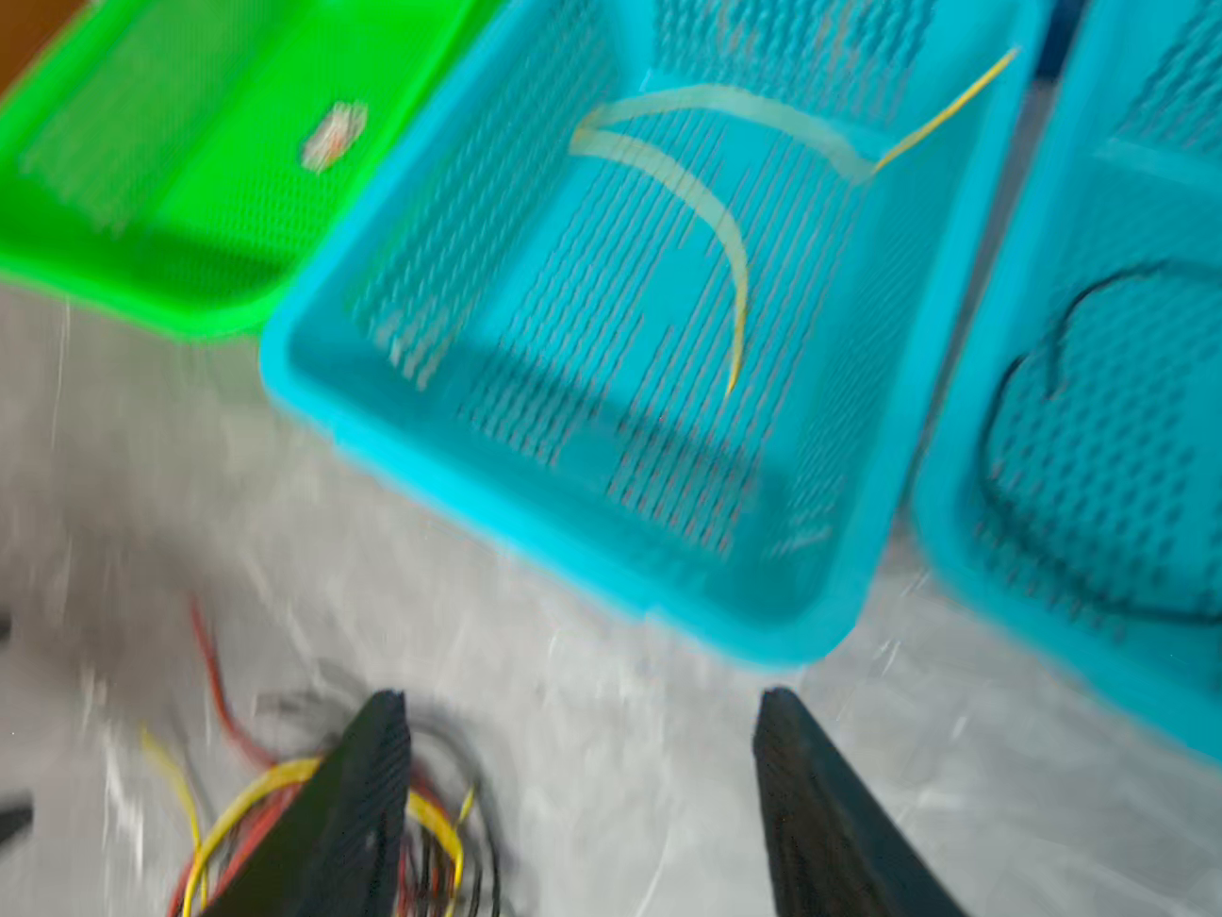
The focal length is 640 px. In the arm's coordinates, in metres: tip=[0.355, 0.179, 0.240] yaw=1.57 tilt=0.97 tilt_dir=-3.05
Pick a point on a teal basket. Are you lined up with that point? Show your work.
Teal basket: pixel (1220, 481)
Going straight down, the gripper lands at: (662, 736)
Offset right in the image: about 0.270 m
Offset up in the image: about 0.102 m
Image right, in the arm's axes = (cos(yaw), sin(yaw)) = (cos(1.57), sin(1.57)) = (0.001, 1.000)
Image up, in the arm's axes = (-sin(yaw), cos(yaw)) = (-1.000, 0.001)
Move = offset right * image right + offset up * image up = 0.270 * (0.001, 1.000) + 0.102 * (-1.000, 0.001) = (-0.102, 0.270) m
Target = tip + move = (0.355, 0.179) + (-0.102, 0.270) = (0.253, 0.449) m
Distance to move = sqrt((-0.102)^2 + 0.270^2) = 0.289 m
Lined up (within 0.02 m)? 0.289 >= 0.02, so no
